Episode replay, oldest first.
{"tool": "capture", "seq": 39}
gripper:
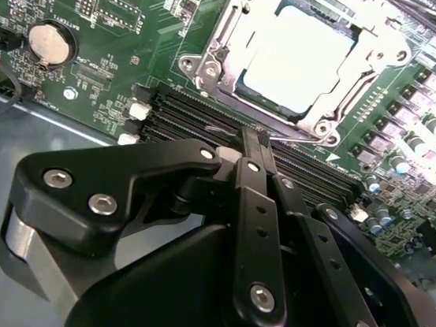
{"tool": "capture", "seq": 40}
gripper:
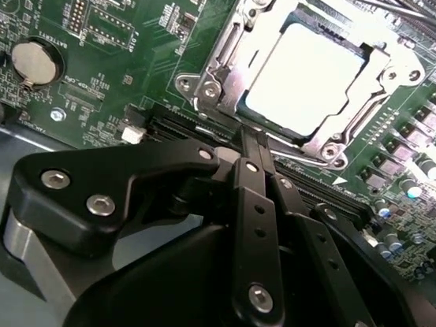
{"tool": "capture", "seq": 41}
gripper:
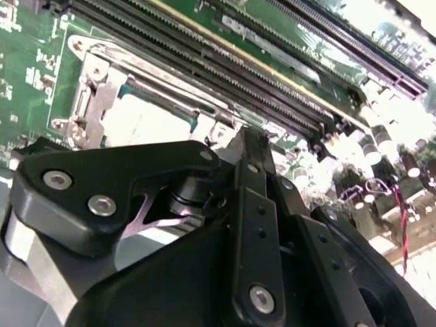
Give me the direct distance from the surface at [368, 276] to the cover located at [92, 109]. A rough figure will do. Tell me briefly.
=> Around 149 mm, point to point.
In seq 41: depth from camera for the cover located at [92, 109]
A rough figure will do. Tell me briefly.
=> Maybe 167 mm.
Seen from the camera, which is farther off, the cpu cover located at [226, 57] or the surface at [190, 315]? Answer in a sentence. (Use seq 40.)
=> The cpu cover located at [226, 57] is further away.
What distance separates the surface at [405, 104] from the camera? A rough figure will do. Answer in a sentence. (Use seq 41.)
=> It's 153 mm away.
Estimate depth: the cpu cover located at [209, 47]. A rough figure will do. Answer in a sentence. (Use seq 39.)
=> The camera is 154 mm from the cpu cover located at [209, 47].
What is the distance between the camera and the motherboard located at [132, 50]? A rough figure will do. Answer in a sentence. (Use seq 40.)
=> It's roughly 146 mm from the lens.
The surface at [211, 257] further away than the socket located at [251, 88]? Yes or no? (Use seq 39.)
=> No
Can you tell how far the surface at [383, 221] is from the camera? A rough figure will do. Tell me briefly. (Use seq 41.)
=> 190 mm or so.
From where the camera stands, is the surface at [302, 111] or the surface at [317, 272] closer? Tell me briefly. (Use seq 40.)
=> Should be the surface at [317, 272].
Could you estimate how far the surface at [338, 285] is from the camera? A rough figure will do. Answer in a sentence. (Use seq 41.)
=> Its depth is about 74 mm.
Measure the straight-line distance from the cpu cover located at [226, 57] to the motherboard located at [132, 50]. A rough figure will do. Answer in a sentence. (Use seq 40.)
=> It comes to 44 mm.
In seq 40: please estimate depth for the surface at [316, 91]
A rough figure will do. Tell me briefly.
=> Maybe 144 mm.
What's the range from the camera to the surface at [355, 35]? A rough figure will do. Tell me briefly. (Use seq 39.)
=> Close to 147 mm.
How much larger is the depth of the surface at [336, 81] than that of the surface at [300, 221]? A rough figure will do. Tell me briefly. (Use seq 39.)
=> By about 62 mm.
